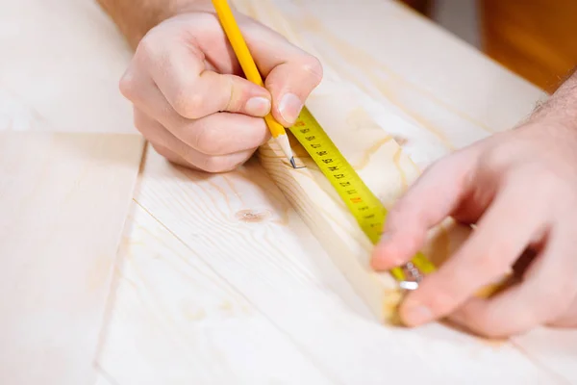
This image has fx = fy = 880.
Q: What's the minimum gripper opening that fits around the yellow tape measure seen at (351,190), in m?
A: Approx. 0.015 metres.
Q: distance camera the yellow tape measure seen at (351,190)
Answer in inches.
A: Approx. 19.4 inches.
